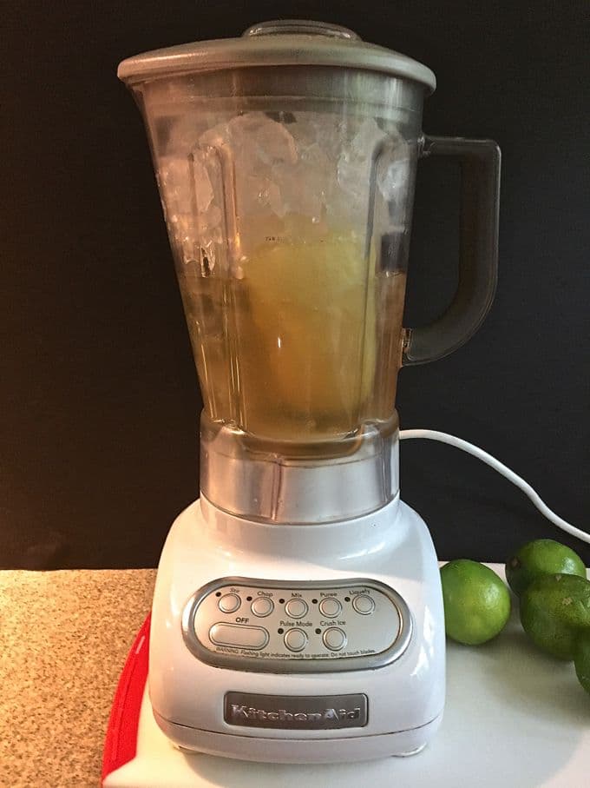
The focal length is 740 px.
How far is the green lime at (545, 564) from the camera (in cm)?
77.4
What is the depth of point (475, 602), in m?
0.717
